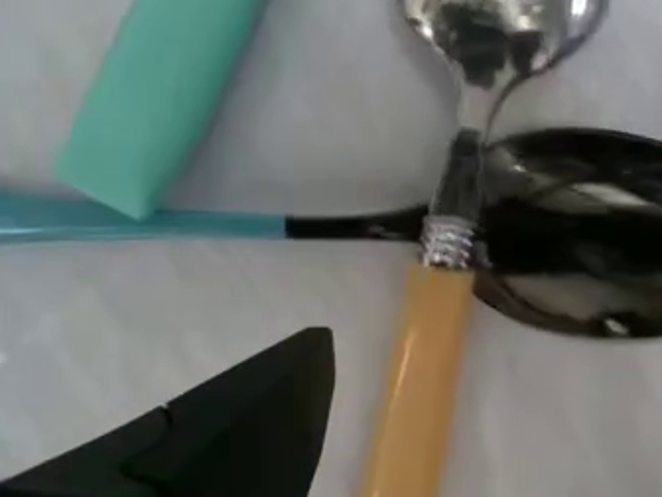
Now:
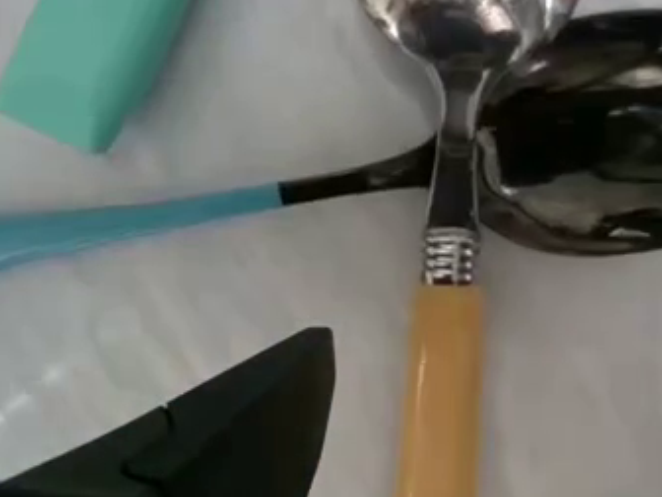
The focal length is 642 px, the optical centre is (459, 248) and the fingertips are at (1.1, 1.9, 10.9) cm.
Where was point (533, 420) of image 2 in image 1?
[516, 449]
